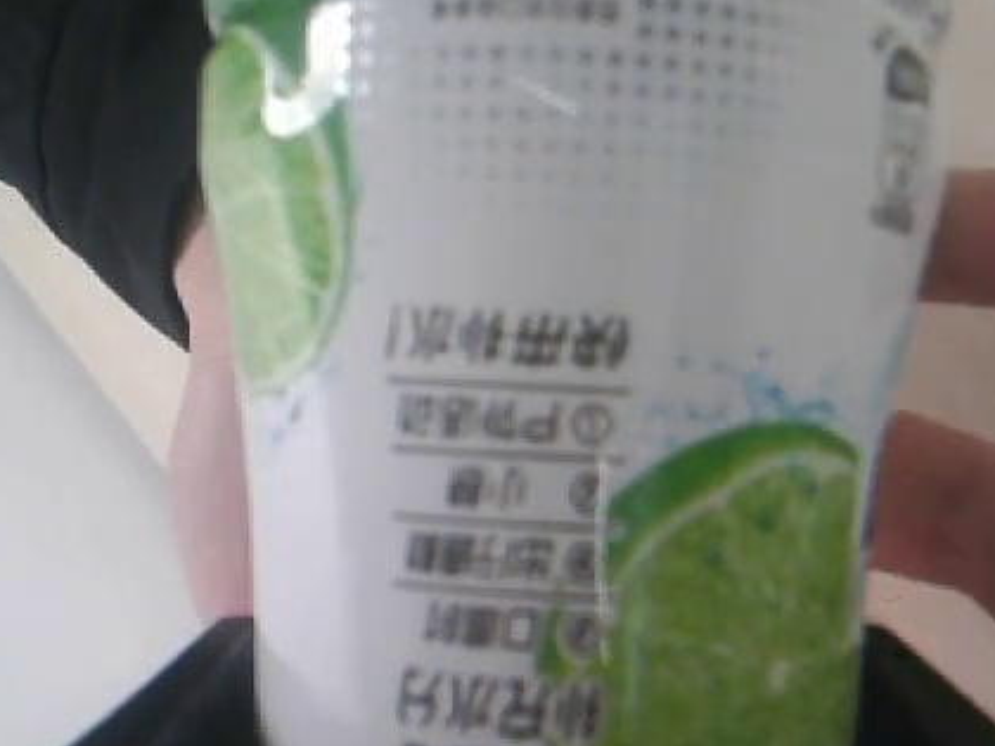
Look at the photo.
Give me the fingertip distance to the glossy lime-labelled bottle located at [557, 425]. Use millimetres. 47
